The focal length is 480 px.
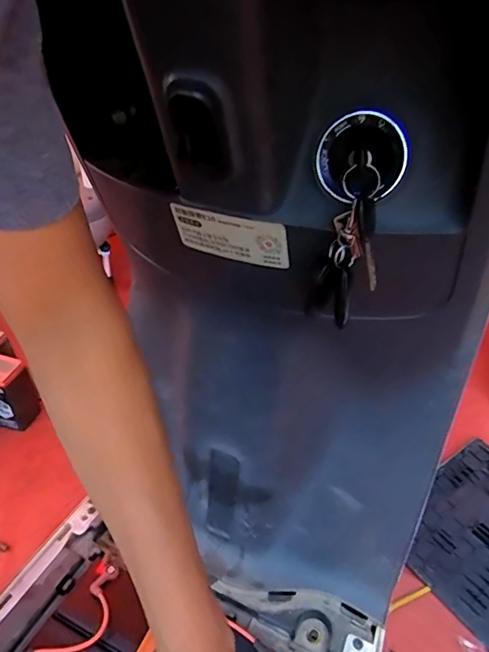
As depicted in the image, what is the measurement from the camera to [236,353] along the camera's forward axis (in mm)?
464

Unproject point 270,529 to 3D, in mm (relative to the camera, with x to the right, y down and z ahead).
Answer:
(30, 232, 545)

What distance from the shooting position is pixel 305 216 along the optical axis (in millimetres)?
326

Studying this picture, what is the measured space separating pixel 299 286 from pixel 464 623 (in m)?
0.778

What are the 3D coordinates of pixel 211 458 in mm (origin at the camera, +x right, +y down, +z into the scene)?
(-37, 147, 527)

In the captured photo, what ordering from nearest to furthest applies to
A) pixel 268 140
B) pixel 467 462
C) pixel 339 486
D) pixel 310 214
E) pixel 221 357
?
1. pixel 268 140
2. pixel 310 214
3. pixel 221 357
4. pixel 339 486
5. pixel 467 462

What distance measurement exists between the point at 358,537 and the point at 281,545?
0.288 feet

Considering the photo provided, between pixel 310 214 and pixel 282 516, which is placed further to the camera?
pixel 282 516

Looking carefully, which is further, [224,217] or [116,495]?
[224,217]

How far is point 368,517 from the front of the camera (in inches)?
21.07

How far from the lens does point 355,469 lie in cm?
55.5

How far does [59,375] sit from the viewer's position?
0.273 metres

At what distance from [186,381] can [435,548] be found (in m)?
0.695

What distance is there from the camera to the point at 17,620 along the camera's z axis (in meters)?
0.530

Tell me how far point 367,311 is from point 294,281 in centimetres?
6.7

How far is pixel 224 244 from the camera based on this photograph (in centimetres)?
37.3

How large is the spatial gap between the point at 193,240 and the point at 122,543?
22.8 centimetres

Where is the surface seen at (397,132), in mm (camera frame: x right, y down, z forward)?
(97, -123, 302)

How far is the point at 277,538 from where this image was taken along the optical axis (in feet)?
1.796

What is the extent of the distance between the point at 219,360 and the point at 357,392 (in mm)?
160

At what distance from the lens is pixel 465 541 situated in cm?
93.0

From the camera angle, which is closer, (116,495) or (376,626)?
(116,495)

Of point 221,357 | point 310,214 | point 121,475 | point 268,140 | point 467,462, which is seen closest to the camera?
point 121,475
